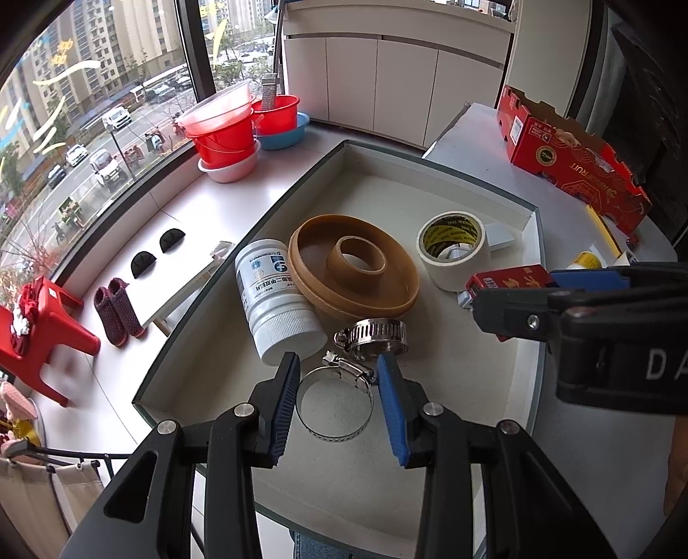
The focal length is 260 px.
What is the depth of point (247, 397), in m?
0.144
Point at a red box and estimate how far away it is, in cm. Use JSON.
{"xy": [521, 119], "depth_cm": 24.7}
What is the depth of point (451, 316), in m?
0.170
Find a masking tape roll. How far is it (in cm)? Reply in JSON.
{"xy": [450, 228], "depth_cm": 17.2}
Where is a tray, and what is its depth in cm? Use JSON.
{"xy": [347, 493], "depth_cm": 11.6}
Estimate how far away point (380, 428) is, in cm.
13.6
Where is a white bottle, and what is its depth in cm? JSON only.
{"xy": [283, 321], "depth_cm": 12.7}
